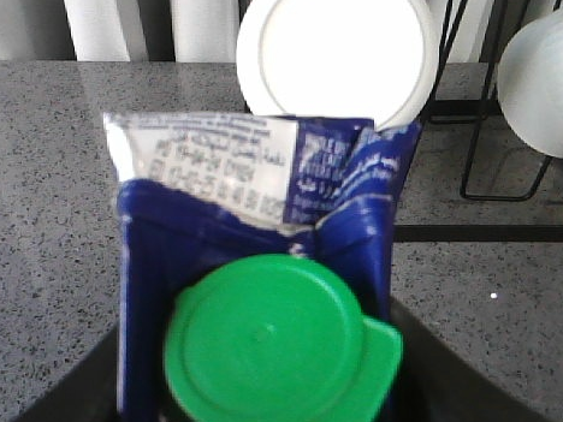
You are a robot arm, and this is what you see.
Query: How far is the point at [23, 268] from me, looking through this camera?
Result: About 13.4 in
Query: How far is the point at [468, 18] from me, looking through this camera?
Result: About 18.2 in
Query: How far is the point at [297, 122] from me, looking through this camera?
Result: About 3.8 in
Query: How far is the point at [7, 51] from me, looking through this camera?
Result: About 19.3 in
